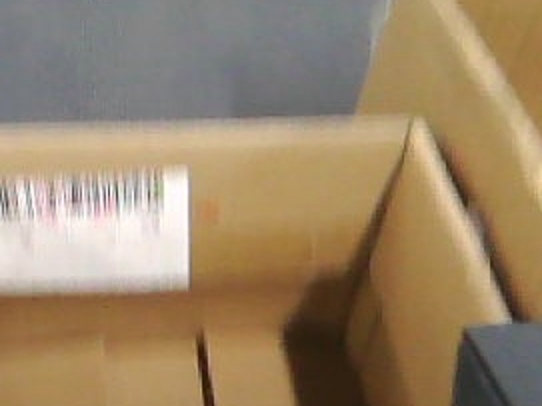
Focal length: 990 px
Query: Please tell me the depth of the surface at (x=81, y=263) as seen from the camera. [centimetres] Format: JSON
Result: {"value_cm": 39.7}
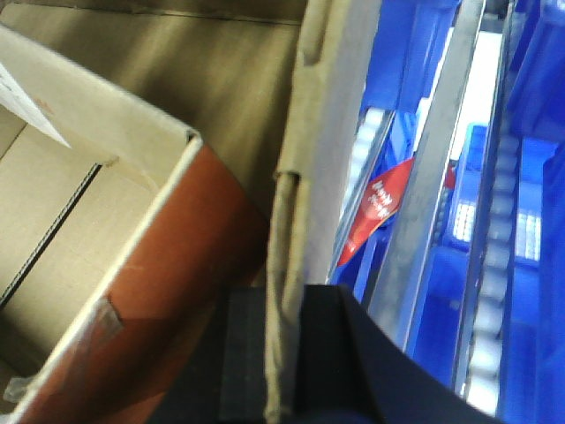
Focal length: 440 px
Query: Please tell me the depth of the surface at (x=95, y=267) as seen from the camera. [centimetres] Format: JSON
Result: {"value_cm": 28.4}
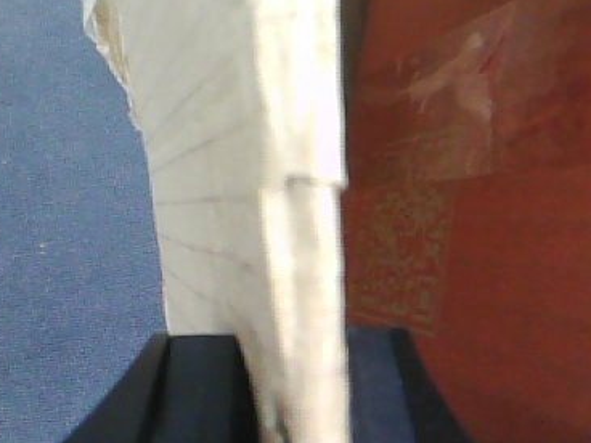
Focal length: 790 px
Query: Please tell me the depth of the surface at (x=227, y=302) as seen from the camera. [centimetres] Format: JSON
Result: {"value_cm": 10.4}
